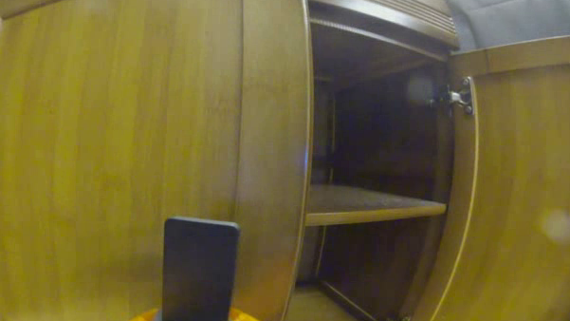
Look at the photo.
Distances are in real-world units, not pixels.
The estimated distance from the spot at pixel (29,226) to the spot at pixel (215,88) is 14.4 cm.
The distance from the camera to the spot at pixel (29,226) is 12.9 cm.
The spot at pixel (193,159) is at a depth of 13.1 cm.
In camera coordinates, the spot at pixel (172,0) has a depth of 13.0 cm.
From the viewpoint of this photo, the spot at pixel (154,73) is 13.2 cm away.
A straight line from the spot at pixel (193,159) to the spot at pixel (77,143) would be 6.7 cm long.
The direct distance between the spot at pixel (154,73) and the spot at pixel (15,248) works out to 15.6 cm.
